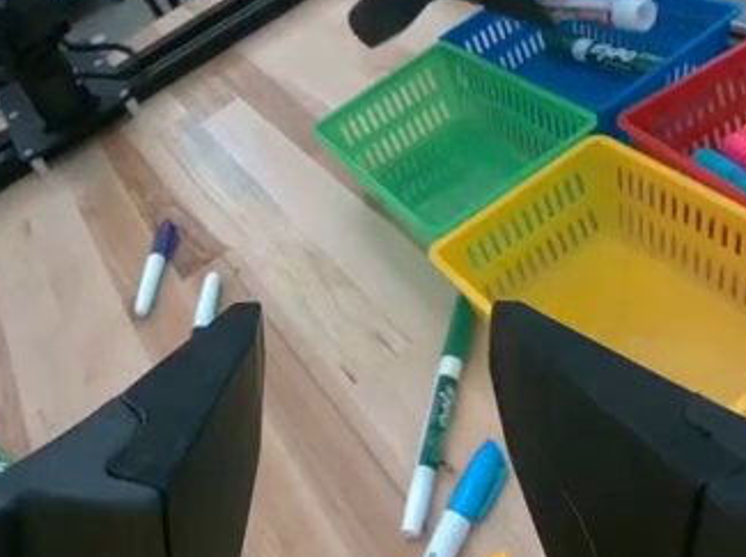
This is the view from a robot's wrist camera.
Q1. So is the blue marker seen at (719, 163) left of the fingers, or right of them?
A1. Right

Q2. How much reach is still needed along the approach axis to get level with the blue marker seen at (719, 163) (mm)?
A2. Around 275 millimetres

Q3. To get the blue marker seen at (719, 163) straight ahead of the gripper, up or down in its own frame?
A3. Down

